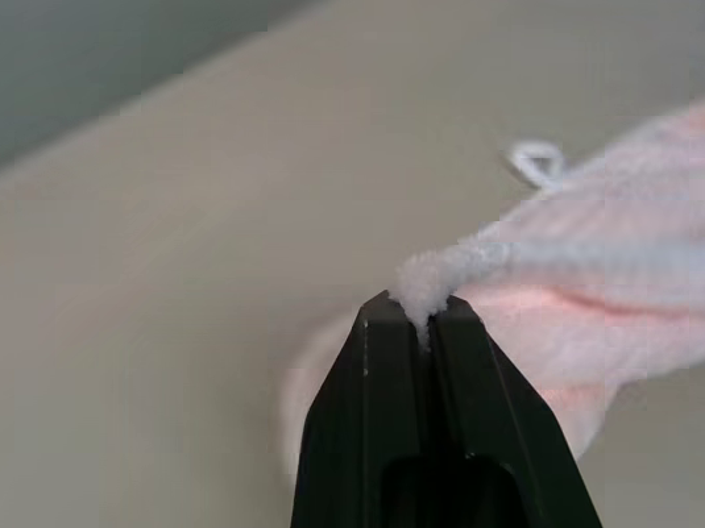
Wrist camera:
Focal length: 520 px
Prompt: Is the distance from the camera to the surface at (435, 348) greater than the distance to the surface at (558, 159)? Answer yes or no.
Response: no

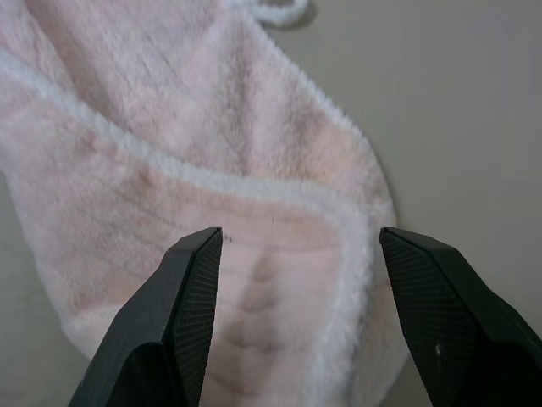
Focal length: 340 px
Prompt: Is the distance from the camera to the surface at (84, 14) greater than the distance to the surface at (33, 223)? Answer yes or no.
Response: yes

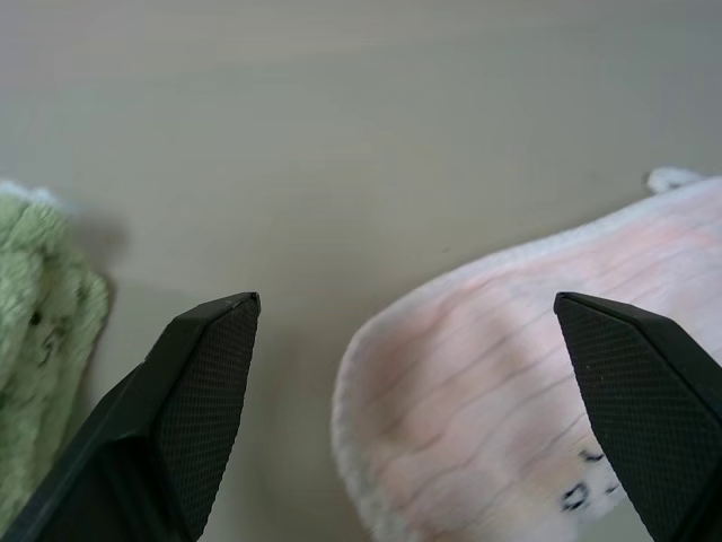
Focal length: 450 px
Prompt: Is the distance from the camera to the surface at (424, 288) greater than the distance to the surface at (50, 252)? Answer yes or no.
Response: yes

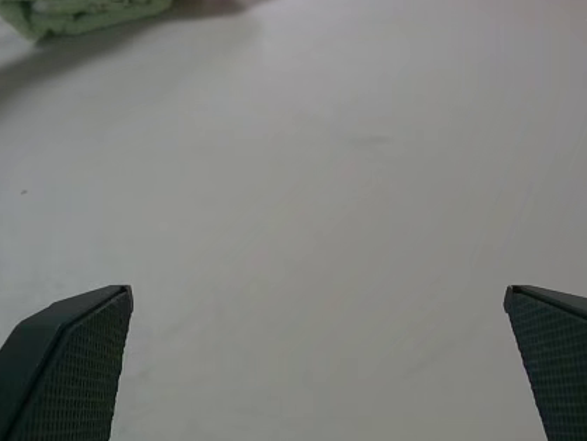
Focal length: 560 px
Prompt: Is the distance from the camera to the surface at (6, 385) greater than the distance to the surface at (238, 252)? Answer yes or no.
Response: no

